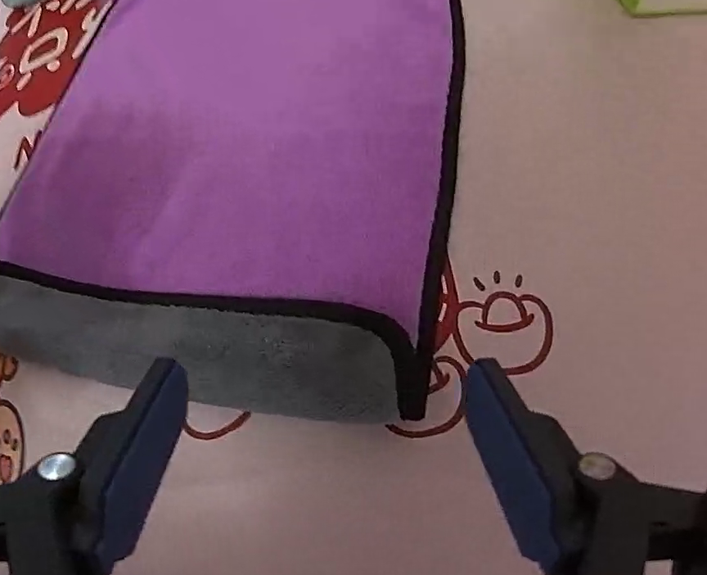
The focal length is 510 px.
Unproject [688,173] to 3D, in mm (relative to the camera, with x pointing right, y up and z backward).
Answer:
(179, 55, -217)

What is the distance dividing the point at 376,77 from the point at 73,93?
0.232 meters

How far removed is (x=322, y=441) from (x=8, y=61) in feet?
1.518

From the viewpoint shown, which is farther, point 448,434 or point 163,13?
point 163,13

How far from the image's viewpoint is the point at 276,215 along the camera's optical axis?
244mm

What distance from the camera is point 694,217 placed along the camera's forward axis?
8.23 inches

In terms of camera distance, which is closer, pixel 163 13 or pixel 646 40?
pixel 646 40

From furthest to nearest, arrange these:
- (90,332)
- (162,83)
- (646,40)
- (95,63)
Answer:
(95,63) > (162,83) > (646,40) > (90,332)

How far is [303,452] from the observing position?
0.206 metres

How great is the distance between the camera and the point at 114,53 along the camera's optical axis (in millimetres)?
321

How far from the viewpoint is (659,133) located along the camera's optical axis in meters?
0.227

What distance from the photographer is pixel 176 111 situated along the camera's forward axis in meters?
0.285

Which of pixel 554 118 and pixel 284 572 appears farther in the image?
pixel 554 118

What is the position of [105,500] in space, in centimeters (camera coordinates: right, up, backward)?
(-4.0, -3.6, -7.0)

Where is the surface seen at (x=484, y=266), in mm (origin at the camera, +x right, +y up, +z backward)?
(59, 9, -221)

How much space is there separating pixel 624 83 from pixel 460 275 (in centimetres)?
15.6

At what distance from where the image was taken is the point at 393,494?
0.636 feet

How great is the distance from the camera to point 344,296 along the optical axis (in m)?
0.223

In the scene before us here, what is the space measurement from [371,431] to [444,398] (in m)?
0.033

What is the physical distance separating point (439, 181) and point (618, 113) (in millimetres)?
113

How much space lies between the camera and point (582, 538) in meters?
0.066

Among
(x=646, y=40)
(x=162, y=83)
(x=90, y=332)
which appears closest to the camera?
(x=90, y=332)

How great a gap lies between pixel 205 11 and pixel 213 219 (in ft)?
0.605
